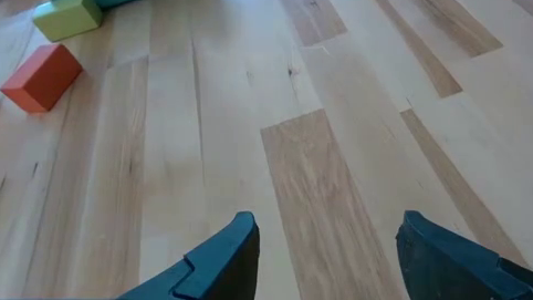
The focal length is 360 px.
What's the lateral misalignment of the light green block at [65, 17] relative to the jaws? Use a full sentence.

I need to move sideways to line up with the light green block at [65, 17], and the move is 26.1 cm left.

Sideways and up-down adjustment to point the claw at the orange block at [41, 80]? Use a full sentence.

Lining the jaws up with the orange block at [41, 80] requires a translation of 23.9 cm left and 2.1 cm up.

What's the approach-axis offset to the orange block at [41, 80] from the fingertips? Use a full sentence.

Only counting the approach direction, the orange block at [41, 80] is forward of the fingertip plane by 23.0 cm.

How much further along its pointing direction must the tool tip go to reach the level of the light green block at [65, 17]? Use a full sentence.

Moving straight along its axis, the tool tip reaches the level of the light green block at [65, 17] after 32.3 cm.

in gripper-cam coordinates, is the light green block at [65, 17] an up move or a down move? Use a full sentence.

Going by the hand-eye camera, the hand must shift toward the light green block at [65, 17] up.

